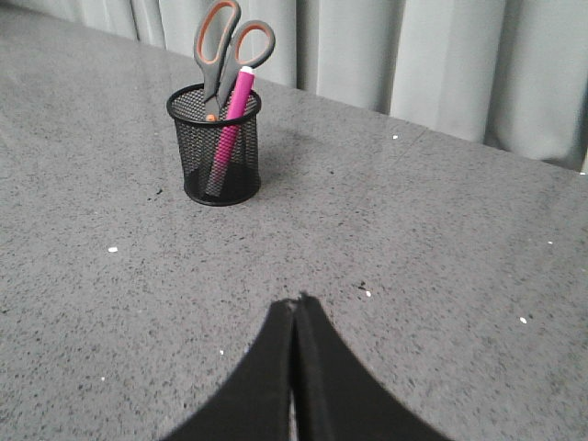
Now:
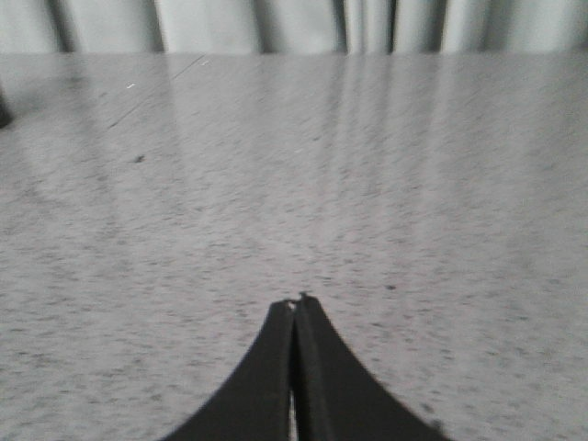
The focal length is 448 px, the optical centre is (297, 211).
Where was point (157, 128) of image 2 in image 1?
[380, 242]
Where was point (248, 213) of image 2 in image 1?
[458, 414]
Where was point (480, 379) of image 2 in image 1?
out of view
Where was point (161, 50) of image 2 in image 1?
[388, 112]
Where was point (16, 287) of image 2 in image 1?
hidden
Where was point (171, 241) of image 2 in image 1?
hidden
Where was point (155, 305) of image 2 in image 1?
out of view
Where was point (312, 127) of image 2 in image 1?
[533, 296]
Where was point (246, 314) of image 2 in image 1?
out of view
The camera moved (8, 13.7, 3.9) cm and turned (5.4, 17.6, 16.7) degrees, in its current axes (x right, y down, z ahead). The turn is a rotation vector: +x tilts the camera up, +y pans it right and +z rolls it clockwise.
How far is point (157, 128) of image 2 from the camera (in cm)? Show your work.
Match in image 1: (380, 242)
Lens distortion: small
Without the rotation = (380, 242) rotated by (-5.4, -17.6, -16.7) degrees = (255, 279)
Shift in y = 279 − 128 = 151 px
Pixels from centre = 279 − 211 = 68 px
Depth = (focal length × move down − pixels from centre × move ahead) ÷ shift = (448 × 13.7 − 68 × 3.9) ÷ 151 = (6137.6 − 265.2) ÷ 151 = 5872.4 ÷ 151 = 38.9 cm
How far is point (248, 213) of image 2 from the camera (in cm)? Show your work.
Match in image 1: (458, 414)
Lens distortion: small
Without the rotation = (458, 414) rotated by (-5.4, -17.6, -16.7) degrees = (374, 414)
Shift in y = 414 − 213 = 201 px
Pixels from centre = 414 − 211 = 203 px
Depth = (focal length × move down − pixels from centre × move ahead) ÷ shift = (448 × 13.7 − 203 × 3.9) ÷ 201 = (6137.6 − 791.7) ÷ 201 = 5345.9 ÷ 201 = 26.6 cm
